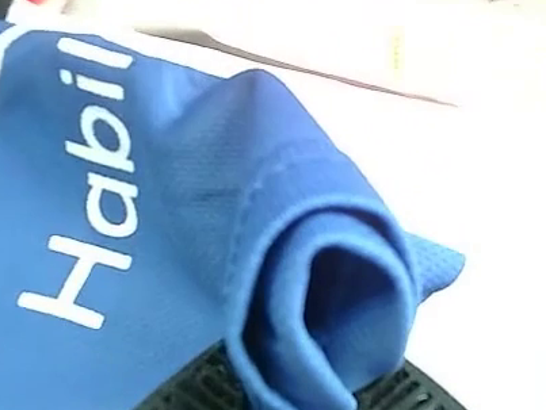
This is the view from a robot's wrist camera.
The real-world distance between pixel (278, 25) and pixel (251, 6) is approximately 1.3 cm.
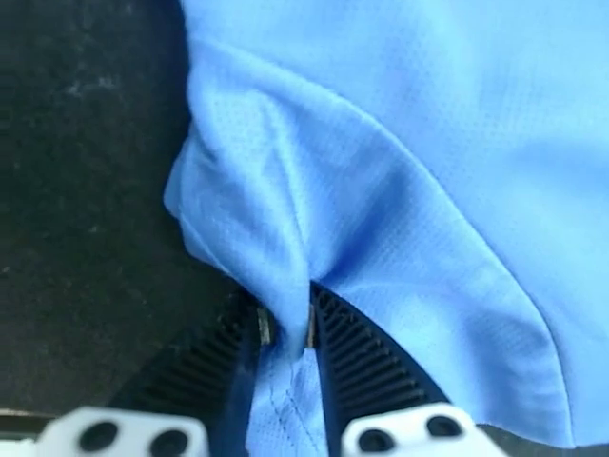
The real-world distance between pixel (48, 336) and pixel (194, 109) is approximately 9.3 cm.
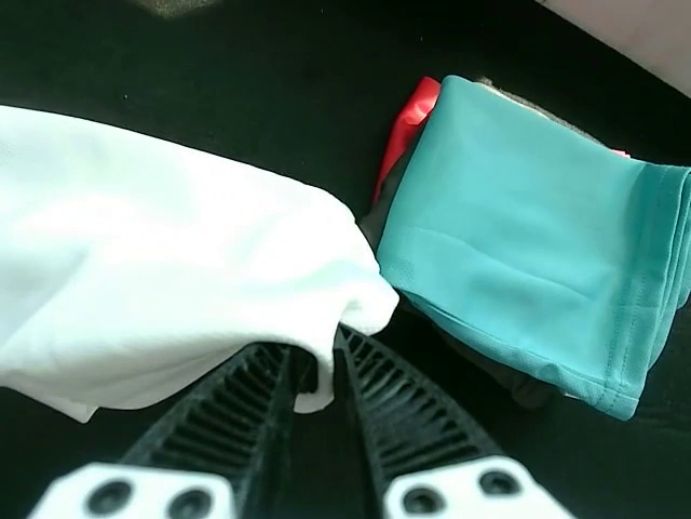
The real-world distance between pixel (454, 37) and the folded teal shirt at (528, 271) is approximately 20.4 cm.
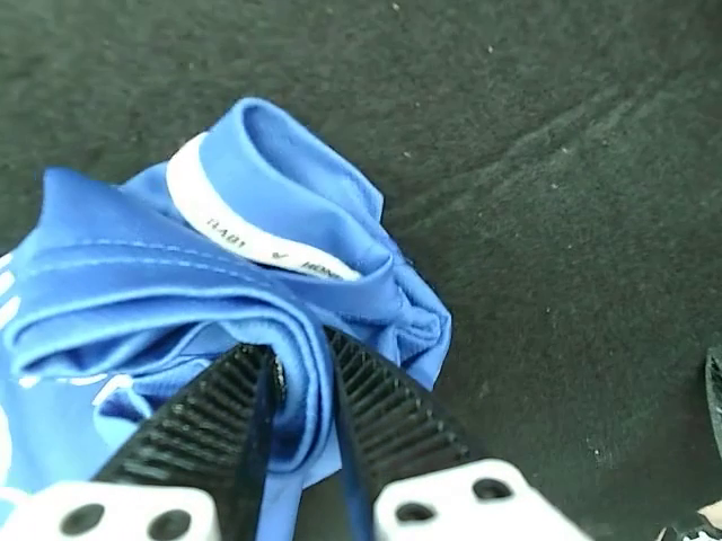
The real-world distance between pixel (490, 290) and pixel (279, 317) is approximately 8.1 cm.
